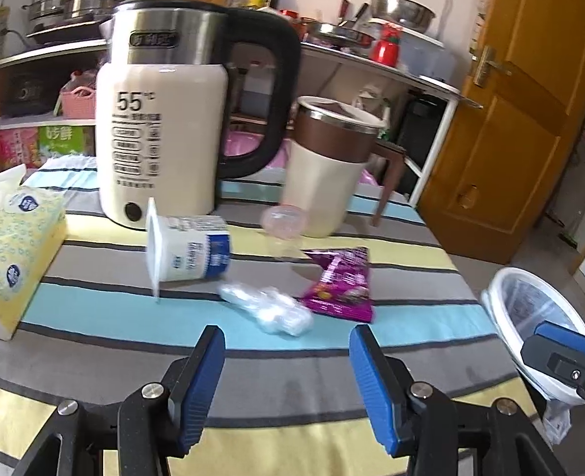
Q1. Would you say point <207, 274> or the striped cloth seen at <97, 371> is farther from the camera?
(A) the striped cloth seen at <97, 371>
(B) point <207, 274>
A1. (B) point <207, 274>

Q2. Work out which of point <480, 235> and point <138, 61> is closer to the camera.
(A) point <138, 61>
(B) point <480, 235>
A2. (A) point <138, 61>

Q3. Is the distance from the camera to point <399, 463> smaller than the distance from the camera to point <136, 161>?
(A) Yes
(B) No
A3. (A) Yes

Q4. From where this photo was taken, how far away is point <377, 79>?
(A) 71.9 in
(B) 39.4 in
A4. (B) 39.4 in

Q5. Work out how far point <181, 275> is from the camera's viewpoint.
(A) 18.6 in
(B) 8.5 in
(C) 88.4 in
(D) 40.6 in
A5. (B) 8.5 in

